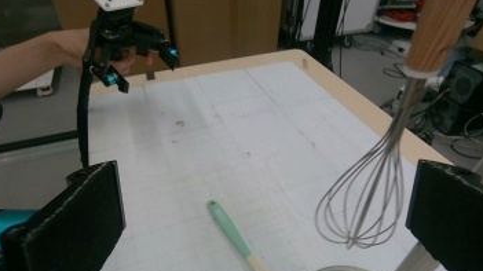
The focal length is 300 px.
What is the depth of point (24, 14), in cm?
231.1
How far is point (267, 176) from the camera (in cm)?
47.4
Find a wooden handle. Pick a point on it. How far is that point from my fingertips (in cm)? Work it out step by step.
Where the fingertips would meet: pixel (256, 176), depth ≈ 11.2 cm
Wooden handle: pixel (446, 10), depth ≈ 12.6 cm
Ahead = object depth − fingertip depth = 12.6 − 11.2 = 1.4 cm
Right of the fingertips ≈ 8.2 cm
Down from the fingertips ≈ -7.0 cm
Straight-line distance = √(ahead² + right² + down²) = √(1.4² + 8.2² + (-7.0)²) = 10.9 cm
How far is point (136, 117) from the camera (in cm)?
59.5
